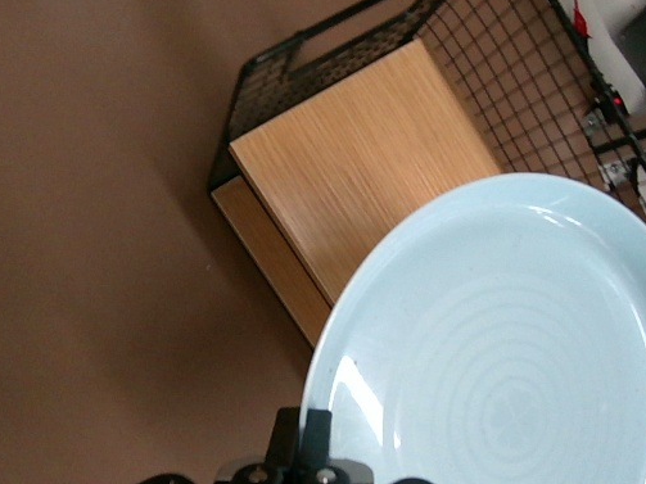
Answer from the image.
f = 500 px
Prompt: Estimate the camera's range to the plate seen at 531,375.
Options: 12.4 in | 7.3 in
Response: 7.3 in

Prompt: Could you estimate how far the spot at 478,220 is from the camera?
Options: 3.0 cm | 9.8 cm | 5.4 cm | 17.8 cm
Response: 17.8 cm

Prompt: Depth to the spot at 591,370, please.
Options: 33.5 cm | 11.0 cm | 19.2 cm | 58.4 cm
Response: 19.2 cm

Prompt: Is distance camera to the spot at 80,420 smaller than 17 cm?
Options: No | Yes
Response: No

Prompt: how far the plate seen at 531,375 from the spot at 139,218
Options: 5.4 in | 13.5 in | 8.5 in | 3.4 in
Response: 13.5 in

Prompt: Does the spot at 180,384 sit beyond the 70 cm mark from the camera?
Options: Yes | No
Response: No

